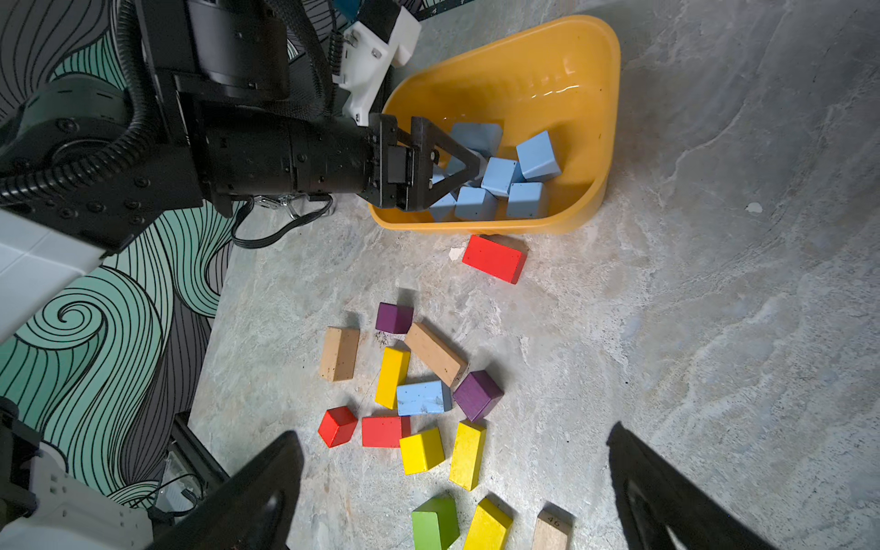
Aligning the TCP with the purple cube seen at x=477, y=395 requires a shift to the right.
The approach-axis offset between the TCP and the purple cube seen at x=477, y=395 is 138mm.
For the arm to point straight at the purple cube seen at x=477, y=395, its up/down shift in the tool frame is 127mm down.
